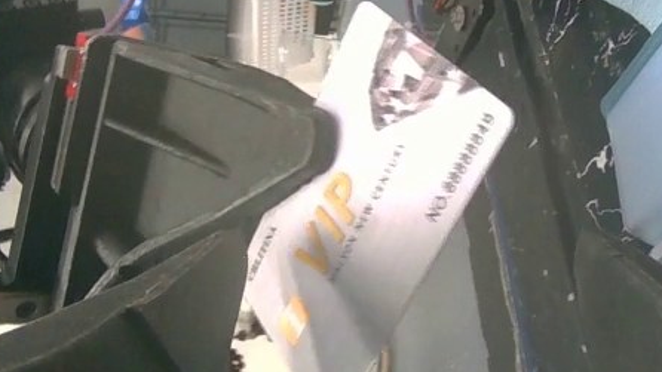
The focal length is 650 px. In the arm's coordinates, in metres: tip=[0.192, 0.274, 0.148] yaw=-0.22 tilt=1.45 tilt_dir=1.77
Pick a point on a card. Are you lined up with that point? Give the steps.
Card: at (349, 240)
Going straight down, the gripper lands at: (384, 233)
Offset right in the image: about -0.002 m
Offset up in the image: about -0.001 m
Image right, in the arm's axes = (cos(yaw), sin(yaw)) = (cos(-0.22), sin(-0.22)) = (0.976, -0.218)
Image up, in the arm's axes = (-sin(yaw), cos(yaw)) = (0.218, 0.976)
Move = offset right * image right + offset up * image up = -0.002 * (0.976, -0.218) + (-0.001) * (0.218, 0.976) = (-0.002, -0.001) m
Goal = tip + move = (0.192, 0.274) + (-0.002, -0.001) = (0.190, 0.273) m
Distance to move = sqrt((-0.002)^2 + (-0.001)^2) = 0.002 m
Lined up (within 0.02 m)? 0.002 < 0.02, so yes
